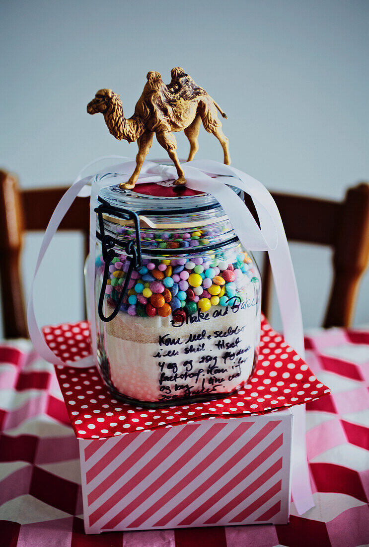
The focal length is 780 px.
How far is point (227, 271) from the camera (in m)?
0.525
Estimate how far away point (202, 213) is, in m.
0.515
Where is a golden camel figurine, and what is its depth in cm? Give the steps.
Position in the image: (162, 118)
Edges: (87, 110), (226, 117)
Apparent size = sqrt((226 - 87)^2 + (117 - 110)^2) = 139 px
Physical size: about 9.2 cm
Depth = focal length * physical size / apparent size = 780 * 9.2 / 139 = 51.6 cm
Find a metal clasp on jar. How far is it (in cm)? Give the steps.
Position in the image: (112, 253)
Edges: (110, 320), (120, 209)
Apparent size = sqrt((120 - 110)^2 + (320 - 209)^2) = 111 px
Physical size: about 7.3 cm
Depth = focal length * physical size / apparent size = 780 * 7.3 / 111 = 51.3 cm
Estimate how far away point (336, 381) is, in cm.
70.6
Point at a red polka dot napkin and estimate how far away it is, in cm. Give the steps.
Position in the image: (126, 417)
Edges: (63, 392), (323, 385)
Apparent size = sqrt((323 - 63)^2 + (392 - 385)^2) = 260 px
Physical size: about 18.5 cm
Depth = focal length * physical size / apparent size = 780 * 18.5 / 260 = 55.5 cm
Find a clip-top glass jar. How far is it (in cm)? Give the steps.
Position in the image: (172, 295)
Edges: (151, 184), (191, 402)
Apparent size = sqrt((191 - 151)^2 + (402 - 184)^2) = 222 px
Physical size: about 14.9 cm
Depth = focal length * physical size / apparent size = 780 * 14.9 / 222 = 52.4 cm
